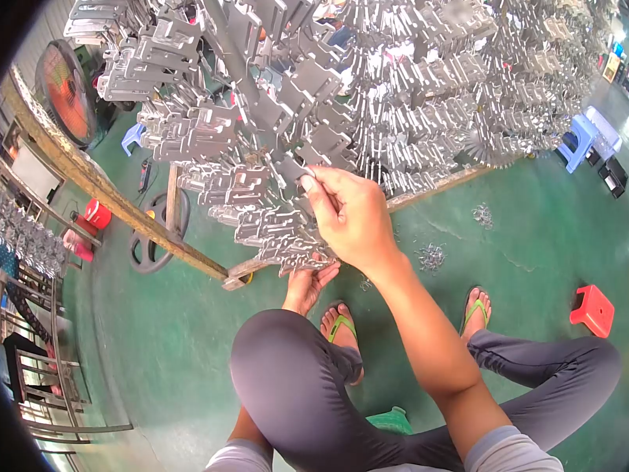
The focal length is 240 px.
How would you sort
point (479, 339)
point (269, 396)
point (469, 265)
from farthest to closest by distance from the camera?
point (469, 265)
point (479, 339)
point (269, 396)

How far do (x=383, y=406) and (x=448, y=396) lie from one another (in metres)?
0.449

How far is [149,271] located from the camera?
0.982m

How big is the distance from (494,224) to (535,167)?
55.5cm

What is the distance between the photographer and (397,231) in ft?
2.765

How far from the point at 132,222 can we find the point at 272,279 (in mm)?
547

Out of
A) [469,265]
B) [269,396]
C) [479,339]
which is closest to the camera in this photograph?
[269,396]

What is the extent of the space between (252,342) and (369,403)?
1.954ft

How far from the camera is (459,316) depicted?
65.8cm

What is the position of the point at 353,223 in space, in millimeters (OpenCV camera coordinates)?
(38, -12, 236)

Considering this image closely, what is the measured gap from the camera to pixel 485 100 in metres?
0.402

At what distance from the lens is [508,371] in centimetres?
33.7

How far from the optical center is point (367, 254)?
0.808 ft

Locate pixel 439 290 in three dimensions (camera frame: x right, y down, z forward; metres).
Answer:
(0.414, 0.187, 0.721)

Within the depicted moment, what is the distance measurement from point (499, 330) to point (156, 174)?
204.7 centimetres

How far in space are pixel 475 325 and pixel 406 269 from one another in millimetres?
516

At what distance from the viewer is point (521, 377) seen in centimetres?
29.6

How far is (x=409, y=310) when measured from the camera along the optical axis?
0.261 metres

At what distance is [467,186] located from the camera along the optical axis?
0.847 meters

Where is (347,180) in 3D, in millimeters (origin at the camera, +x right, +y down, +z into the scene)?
(32, -55, 238)

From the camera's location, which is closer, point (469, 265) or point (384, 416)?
point (384, 416)

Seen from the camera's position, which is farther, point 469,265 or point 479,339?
point 469,265
